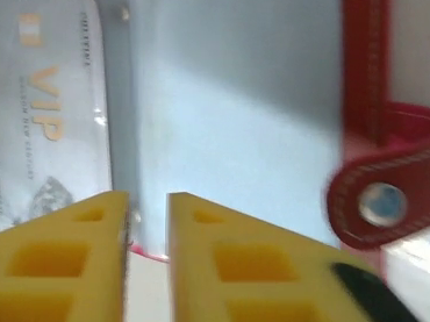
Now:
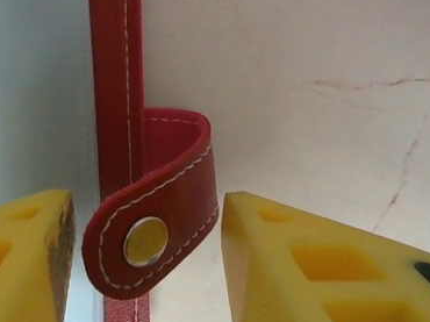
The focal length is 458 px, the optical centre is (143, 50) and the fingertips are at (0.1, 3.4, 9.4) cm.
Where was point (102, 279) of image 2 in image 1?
[340, 225]
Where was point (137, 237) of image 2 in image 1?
[374, 199]
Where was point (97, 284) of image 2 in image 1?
[334, 227]
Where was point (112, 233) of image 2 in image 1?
[351, 188]
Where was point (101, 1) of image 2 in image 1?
[352, 7]
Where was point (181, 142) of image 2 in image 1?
[423, 133]
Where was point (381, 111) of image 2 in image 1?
out of view
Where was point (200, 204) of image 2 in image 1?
out of view
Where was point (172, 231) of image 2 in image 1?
[409, 204]
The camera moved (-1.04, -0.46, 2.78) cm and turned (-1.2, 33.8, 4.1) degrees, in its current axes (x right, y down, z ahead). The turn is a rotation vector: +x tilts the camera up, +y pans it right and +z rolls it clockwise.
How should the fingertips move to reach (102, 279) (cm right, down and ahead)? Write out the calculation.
In image 1: (340, 225)
Lens distortion: small
With the camera's turn undone = (340, 225) rotated by (1.2, -33.8, -4.1) degrees = (68, 198)
Parallax in y = 198 - 279 = -81 px
Pixels from centre = 198 - 50 = 148 px
Depth = (focal length * move down - pixels from centre * move ahead) / parallax = (458 * (-0.46) - 148 * 2.78) / (-81) = (-210.68 - 411.44) / (-81) = -622.12 / (-81) = 7.7 cm
Right of the camera = (x - centre x) * depth / focal length = (102 - 143) * 7.7 / 458 = -0.7 cm
Down from the camera = (y - centre y) * depth / focal length = (279 - 50) * 7.7 / 458 = 3.9 cm
From the fingertips = (right, down, depth) - fingertips = (-0.7, 3.9, 7.7) - (0.1, 3.4, 9.4) = (-0.8, 0.5, -1.7) cm
Would closing now pinch that exact spot? yes
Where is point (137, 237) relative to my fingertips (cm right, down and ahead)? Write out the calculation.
In image 1: (374, 199)
Lens distortion: small
With the camera's turn undone = (374, 199) rotated by (1.2, -33.8, -4.1) degrees = (95, 167)
Parallax in y = 167 - 237 = -70 px
Pixels from centre = 167 - 50 = 117 px
Depth = (focal length * move down - pixels from centre * move ahead) / parallax = (458 * (-0.46) - 117 * 2.78) / (-70) = (-210.68 - 325.26) / (-70) = -535.94 / (-70) = 7.7 cm
Right of the camera = (x - centre x) * depth / focal length = (137 - 143) * 7.7 / 458 = -0.1 cm
Down from the camera = (y - centre y) * depth / focal length = (237 - 50) * 7.7 / 458 = 3.1 cm
From the fingertips = (right, down, depth) - fingertips = (-0.1, 3.1, 7.7) - (0.1, 3.4, 9.4) = (-0.2, -0.3, -1.7) cm
Would closing now pinch that exact spot? yes
